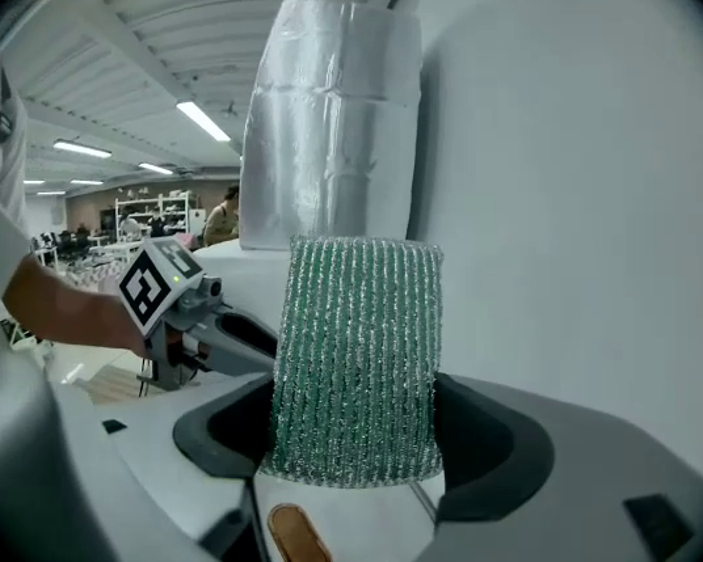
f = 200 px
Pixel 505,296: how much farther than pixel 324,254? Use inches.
Roughly 6.0 inches
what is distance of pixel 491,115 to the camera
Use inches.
Roughly 9.4 inches
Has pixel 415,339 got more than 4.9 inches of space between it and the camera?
No
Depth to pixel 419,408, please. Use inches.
Roughly 2.9 inches
